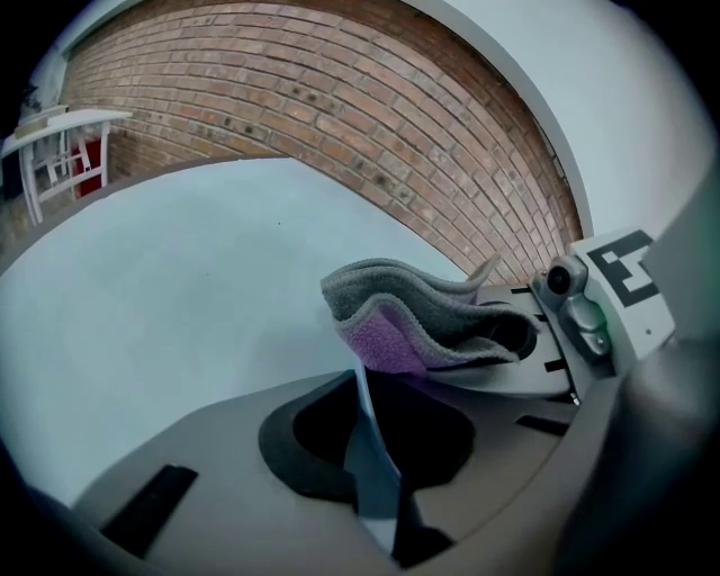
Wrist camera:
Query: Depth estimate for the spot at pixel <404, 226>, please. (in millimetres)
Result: 592
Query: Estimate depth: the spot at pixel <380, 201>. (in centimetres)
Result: 56.0
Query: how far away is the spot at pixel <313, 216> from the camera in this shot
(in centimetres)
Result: 25.2
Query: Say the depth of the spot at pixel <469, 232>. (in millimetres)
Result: 610
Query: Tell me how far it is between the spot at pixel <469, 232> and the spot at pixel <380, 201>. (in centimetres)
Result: 38.9
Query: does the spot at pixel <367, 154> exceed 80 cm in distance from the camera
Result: no
